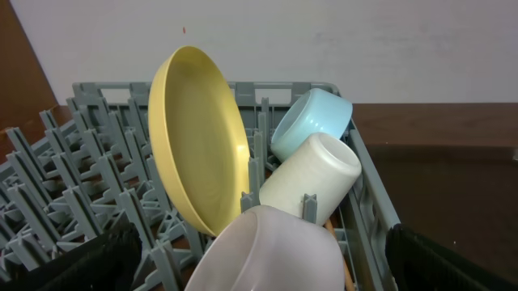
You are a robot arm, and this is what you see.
> What move in the plane perpendicular to the gripper's axis makes the tool tip face the white bowl at (275, 250) head-on in m?
0.009 m to the right, then 0.036 m down.
> Tell me whether the jaws would still fall short of the white bowl at (275, 250) once pushed 0.01 m along their axis. (yes/no)
Yes.
